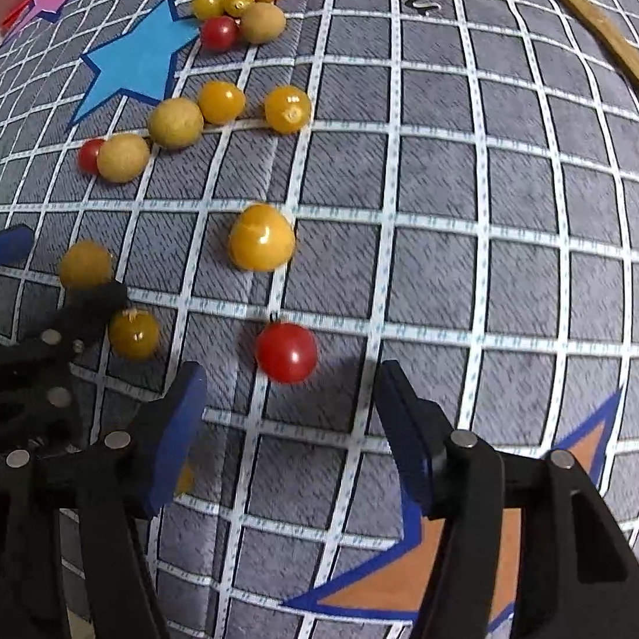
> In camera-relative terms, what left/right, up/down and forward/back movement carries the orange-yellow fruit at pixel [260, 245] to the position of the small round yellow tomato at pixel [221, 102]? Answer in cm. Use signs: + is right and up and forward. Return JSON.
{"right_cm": -2.1, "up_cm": 6.8, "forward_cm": 2.4}
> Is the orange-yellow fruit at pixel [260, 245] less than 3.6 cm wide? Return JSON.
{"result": true}
